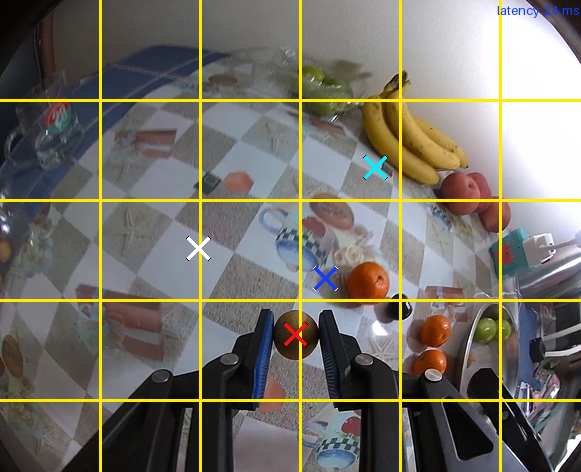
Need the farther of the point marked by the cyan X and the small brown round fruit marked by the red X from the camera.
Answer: the point marked by the cyan X
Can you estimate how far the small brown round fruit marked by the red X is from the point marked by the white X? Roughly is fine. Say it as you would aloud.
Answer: twelve centimetres
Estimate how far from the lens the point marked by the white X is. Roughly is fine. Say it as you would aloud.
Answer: nineteen centimetres
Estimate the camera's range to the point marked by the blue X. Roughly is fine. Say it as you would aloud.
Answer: twenty-one centimetres
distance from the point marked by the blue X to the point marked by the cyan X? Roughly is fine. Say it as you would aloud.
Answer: eighteen centimetres
